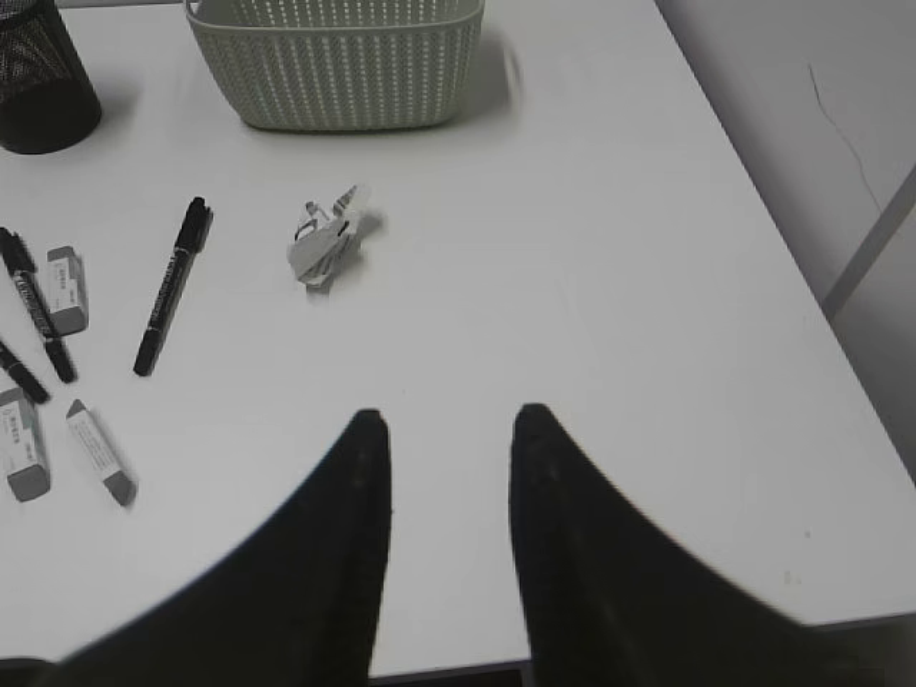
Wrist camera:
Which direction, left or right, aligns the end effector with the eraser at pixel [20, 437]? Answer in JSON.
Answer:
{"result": "left"}
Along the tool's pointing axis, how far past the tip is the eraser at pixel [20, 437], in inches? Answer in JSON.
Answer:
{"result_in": 7.9}
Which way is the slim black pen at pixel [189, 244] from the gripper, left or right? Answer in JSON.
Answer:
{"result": "left"}
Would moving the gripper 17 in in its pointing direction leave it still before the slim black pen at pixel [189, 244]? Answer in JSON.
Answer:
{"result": false}
